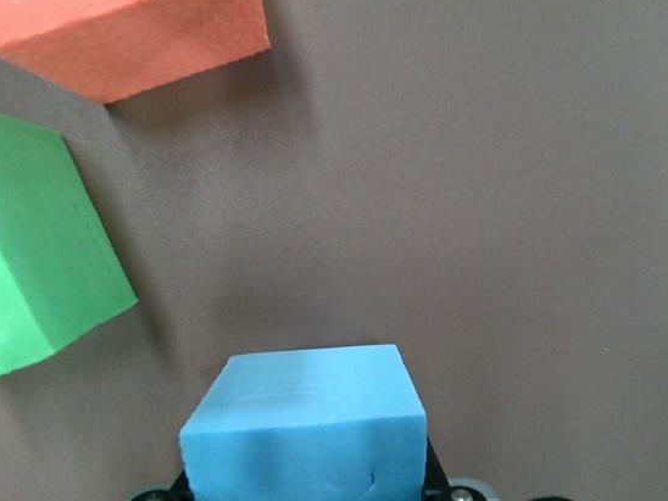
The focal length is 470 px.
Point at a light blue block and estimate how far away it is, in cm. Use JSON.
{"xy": [304, 444], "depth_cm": 11.5}
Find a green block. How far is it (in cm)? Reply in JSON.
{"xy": [42, 277], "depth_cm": 11.4}
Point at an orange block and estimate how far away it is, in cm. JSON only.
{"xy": [111, 42], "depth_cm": 11.3}
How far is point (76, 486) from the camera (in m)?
0.171
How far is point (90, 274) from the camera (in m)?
0.138
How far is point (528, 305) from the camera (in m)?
0.181
